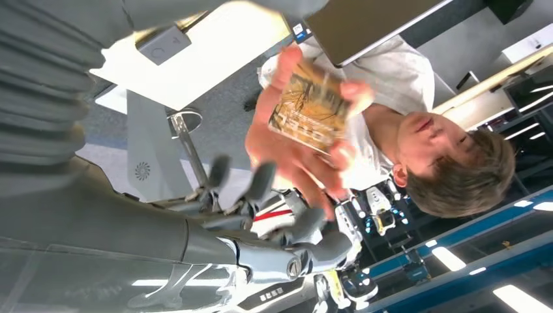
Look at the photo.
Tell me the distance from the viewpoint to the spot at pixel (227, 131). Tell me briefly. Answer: 2.56 m, roughly.
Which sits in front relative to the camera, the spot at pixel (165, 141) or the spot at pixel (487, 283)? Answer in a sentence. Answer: The spot at pixel (165, 141) is closer.
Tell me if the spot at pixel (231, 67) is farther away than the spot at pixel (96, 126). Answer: no
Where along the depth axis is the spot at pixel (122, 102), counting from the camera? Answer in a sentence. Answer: Its depth is about 1.57 m.
